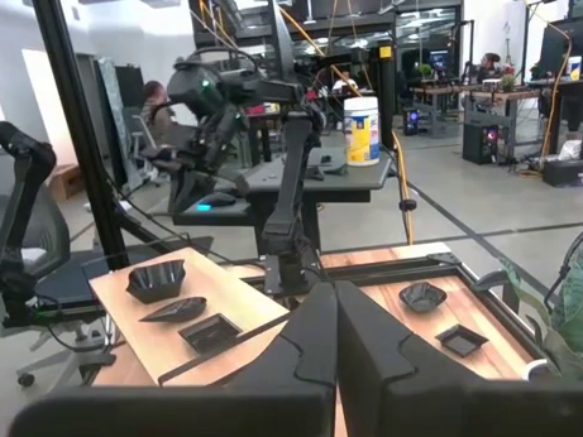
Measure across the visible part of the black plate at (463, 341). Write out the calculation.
True size ≈ 5.5 cm
Edge pixels: (446, 331), (476, 349)
Apparent size = √((476 - 446)² + (349 - 331)²) = 35 px
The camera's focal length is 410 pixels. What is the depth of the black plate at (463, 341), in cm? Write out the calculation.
Depth = focal length · true size / apparent size = 410 · 5.5 / 35 = 64.4 cm
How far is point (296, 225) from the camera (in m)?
0.87
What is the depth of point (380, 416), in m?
0.07
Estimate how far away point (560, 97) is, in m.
4.19
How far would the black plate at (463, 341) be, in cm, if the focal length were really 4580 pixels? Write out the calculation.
Depth = focal length · true size / apparent size = 4580 · 5.5 / 35 = 719.7 cm
